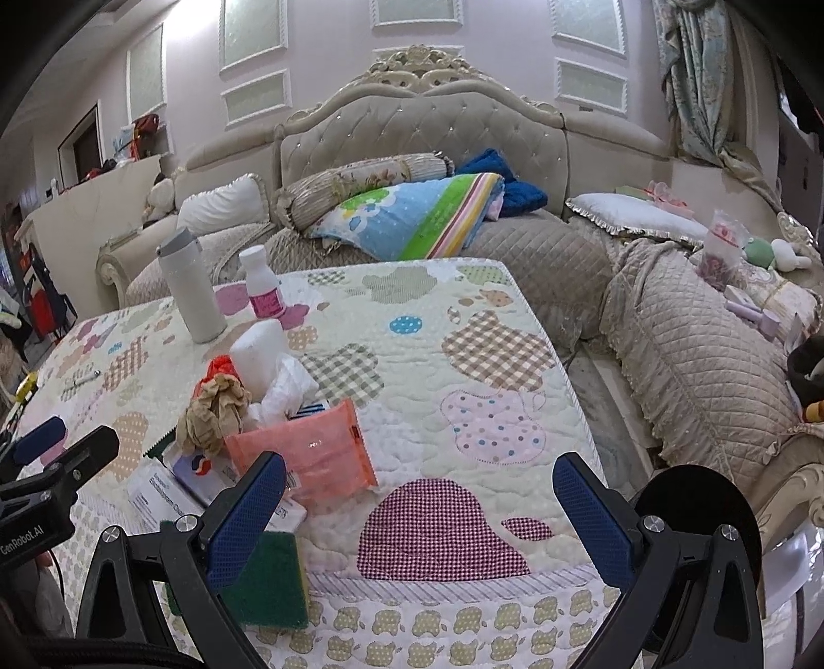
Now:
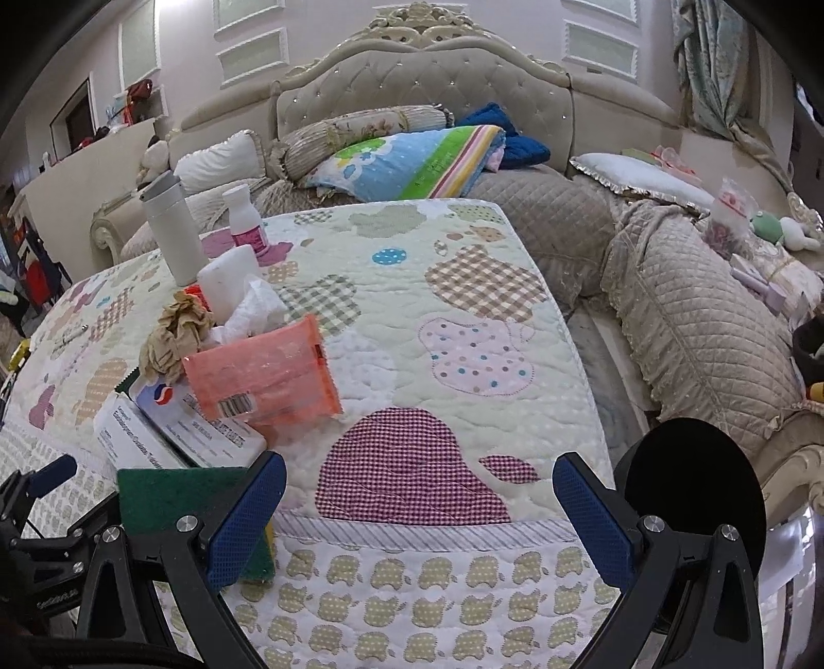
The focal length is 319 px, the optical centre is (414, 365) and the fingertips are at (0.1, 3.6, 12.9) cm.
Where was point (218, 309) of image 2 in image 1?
[250, 384]
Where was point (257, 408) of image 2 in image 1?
[300, 485]
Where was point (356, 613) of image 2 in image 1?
[400, 657]
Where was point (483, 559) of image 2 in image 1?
[508, 606]
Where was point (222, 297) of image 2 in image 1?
[255, 373]
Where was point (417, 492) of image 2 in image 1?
[449, 553]
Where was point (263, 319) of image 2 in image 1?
[299, 399]
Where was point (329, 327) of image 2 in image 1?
[355, 399]
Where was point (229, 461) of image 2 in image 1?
[271, 529]
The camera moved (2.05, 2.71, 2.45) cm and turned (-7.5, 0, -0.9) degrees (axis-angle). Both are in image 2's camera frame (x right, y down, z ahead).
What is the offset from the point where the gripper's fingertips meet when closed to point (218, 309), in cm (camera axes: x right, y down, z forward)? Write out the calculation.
In image 1: (250, 384)
Lens distortion: too large to triangulate
Estimated depth: about 21.5 cm
Right of the camera: about -15.6 cm
Down from the camera: about -4.5 cm
From the fingertips = (right, down, depth) - fingertips = (-15.6, -4.5, 21.5) - (0.1, 3.6, 12.9) = (-15.7, -8.1, 8.6) cm
Between the fingers? no
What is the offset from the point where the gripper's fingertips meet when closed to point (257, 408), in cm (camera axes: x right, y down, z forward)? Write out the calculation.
In image 1: (300, 485)
Lens distortion: too large to triangulate
Estimated depth: about 18.4 cm
Right of the camera: about -10.0 cm
Down from the camera: about 2.7 cm
From the fingertips = (right, down, depth) - fingertips = (-10.0, 2.7, 18.4) - (0.1, 3.6, 12.9) = (-10.1, -0.9, 5.5) cm
Between the fingers? no
